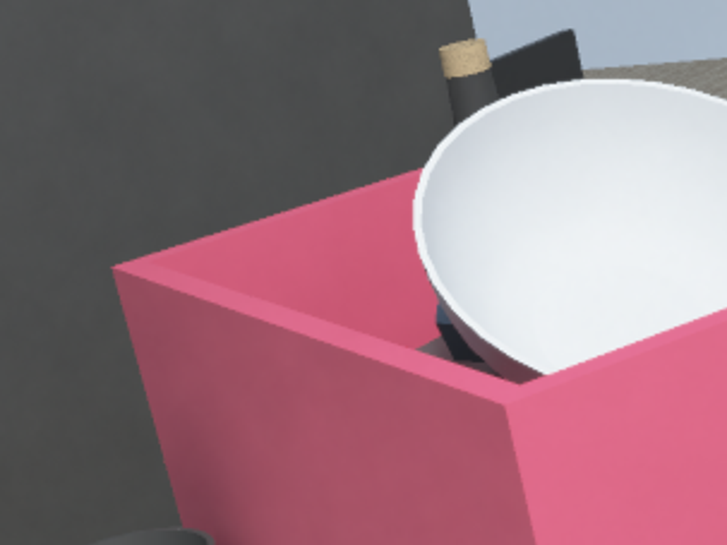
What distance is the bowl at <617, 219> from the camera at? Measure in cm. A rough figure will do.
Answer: 93 cm
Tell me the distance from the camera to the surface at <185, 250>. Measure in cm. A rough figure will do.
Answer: 104 cm
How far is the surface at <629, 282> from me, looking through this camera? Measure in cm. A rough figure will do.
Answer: 92 cm
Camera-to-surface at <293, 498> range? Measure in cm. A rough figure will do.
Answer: 91 cm
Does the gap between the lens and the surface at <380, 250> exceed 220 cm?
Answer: no
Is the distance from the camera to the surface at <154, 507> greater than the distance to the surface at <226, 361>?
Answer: yes
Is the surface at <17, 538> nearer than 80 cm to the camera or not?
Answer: no
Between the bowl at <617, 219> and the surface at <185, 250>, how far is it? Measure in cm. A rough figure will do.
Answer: 22 cm
